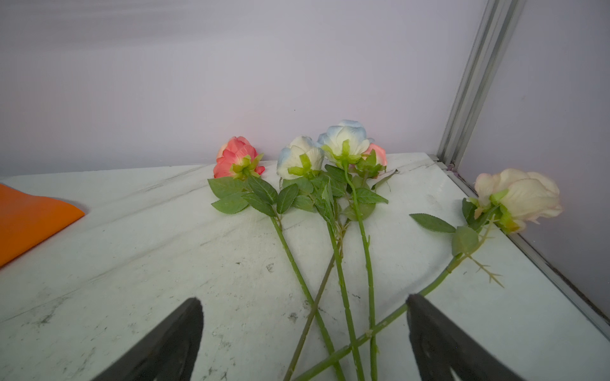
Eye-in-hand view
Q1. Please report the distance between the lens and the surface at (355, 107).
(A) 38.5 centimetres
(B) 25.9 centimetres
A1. (A) 38.5 centimetres

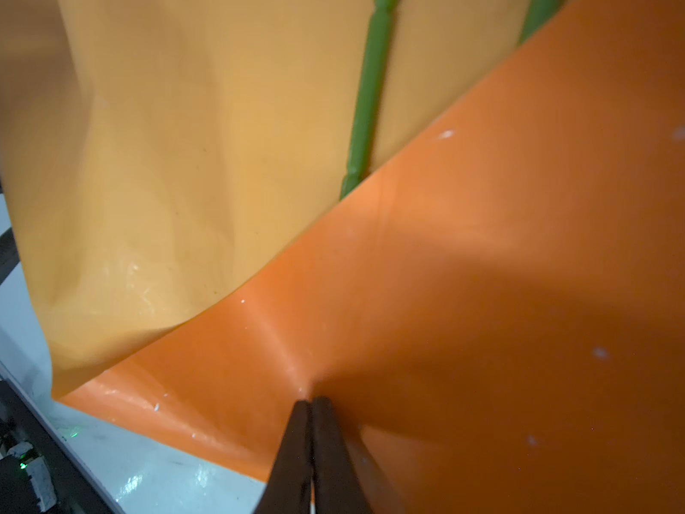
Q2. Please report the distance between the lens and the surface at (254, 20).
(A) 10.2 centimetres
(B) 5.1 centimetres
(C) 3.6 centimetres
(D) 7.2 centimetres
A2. (D) 7.2 centimetres

